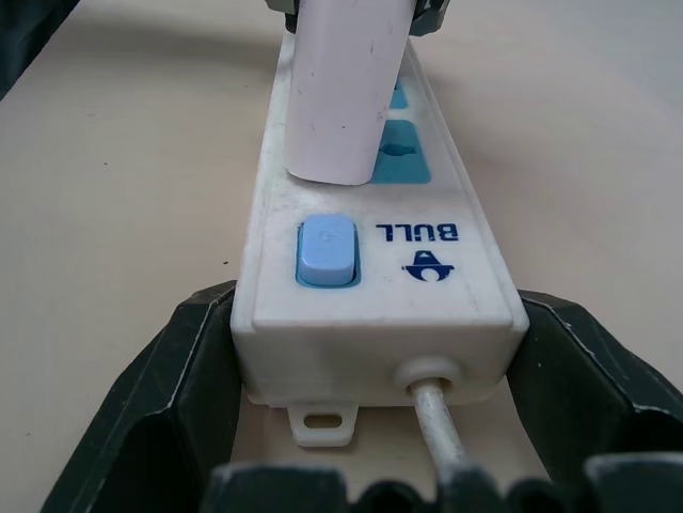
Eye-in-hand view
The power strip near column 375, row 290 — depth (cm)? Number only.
8.3
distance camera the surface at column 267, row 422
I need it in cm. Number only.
10.2
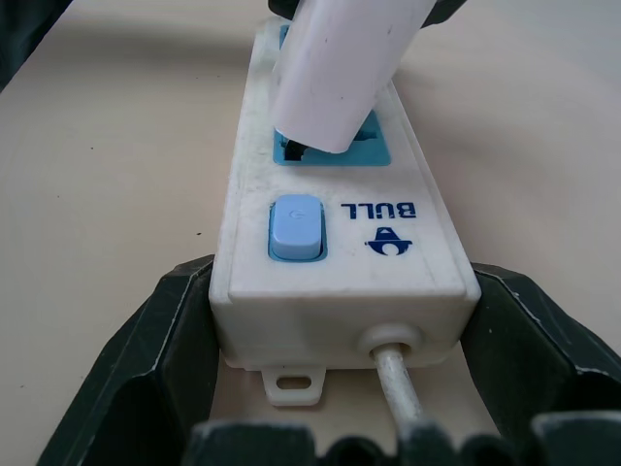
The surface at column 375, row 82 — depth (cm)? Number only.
8.7
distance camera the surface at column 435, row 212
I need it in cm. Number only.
9.3
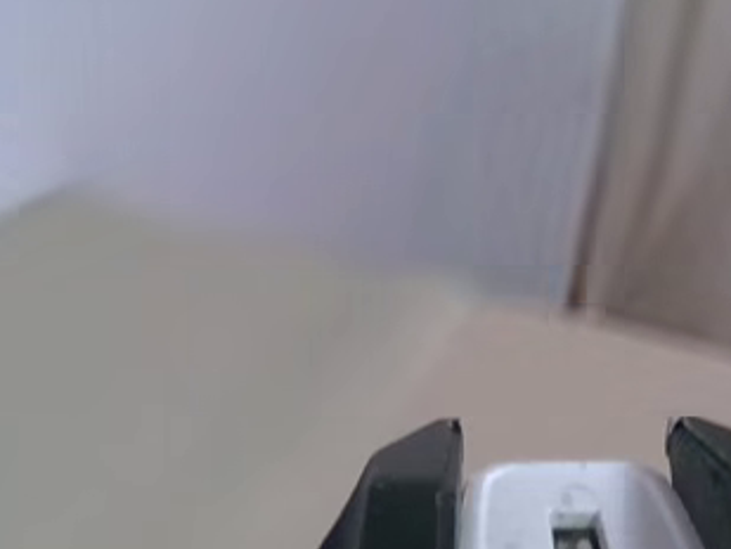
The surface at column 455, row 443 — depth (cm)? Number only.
9.2
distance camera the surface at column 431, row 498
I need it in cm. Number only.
7.7
